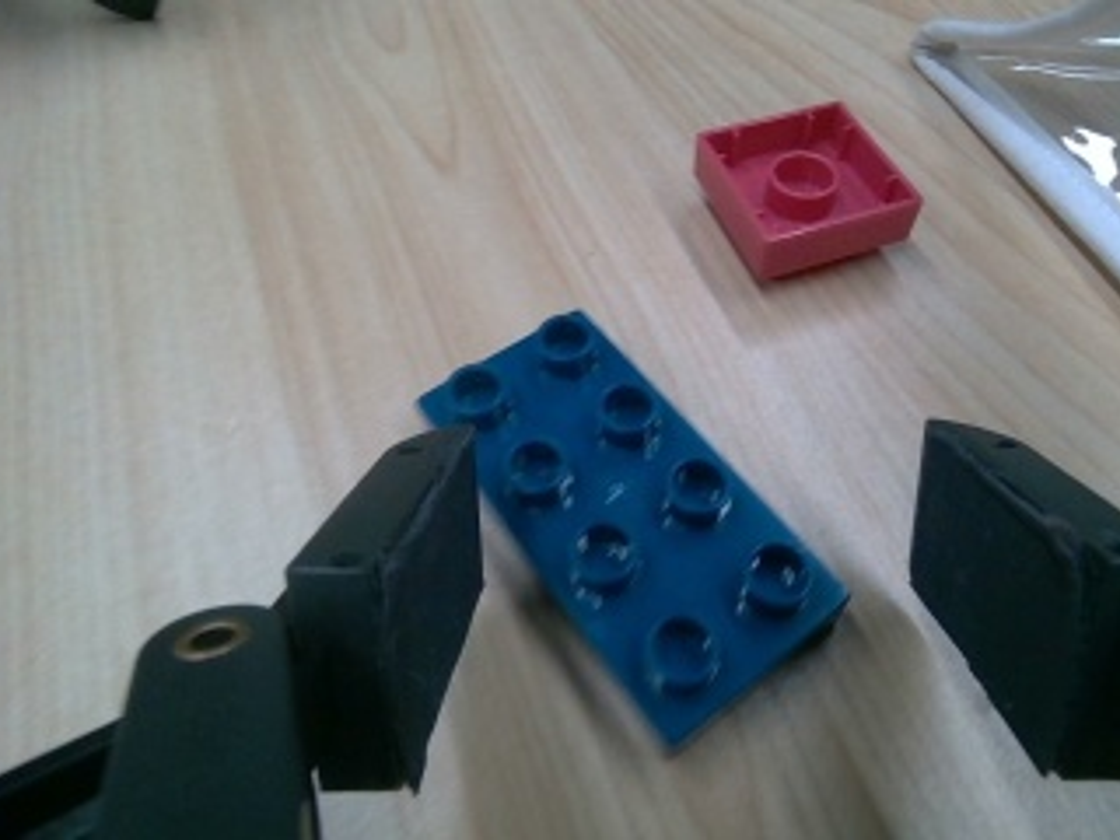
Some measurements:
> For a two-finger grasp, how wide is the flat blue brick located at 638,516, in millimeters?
Best guess: 31 millimeters.
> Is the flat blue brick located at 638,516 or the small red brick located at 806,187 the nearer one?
The flat blue brick sits closer.
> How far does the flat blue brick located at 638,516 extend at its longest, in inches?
That's around 2.5 inches.
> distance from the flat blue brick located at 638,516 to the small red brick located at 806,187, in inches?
That's roughly 3.1 inches.
